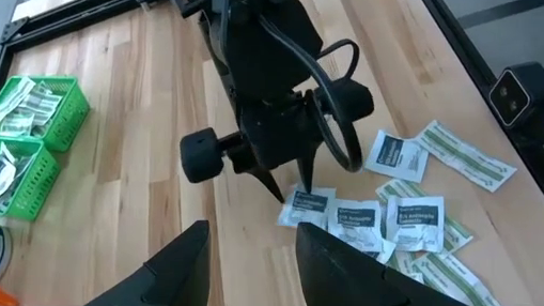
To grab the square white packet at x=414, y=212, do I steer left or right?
Right.
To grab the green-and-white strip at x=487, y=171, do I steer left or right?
Right.
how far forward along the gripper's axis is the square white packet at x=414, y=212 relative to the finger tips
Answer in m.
0.211 metres.
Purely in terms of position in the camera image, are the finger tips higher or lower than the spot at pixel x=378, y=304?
Higher.
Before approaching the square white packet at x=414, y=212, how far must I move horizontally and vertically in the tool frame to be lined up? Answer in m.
Right: 0.172 metres, down: 0.088 metres.
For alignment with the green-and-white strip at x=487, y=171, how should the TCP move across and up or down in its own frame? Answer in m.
Right: 0.245 metres, down: 0.050 metres.
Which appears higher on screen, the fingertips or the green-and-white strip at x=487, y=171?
The green-and-white strip at x=487, y=171.
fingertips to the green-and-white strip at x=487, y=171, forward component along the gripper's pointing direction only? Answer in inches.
8.8 inches.
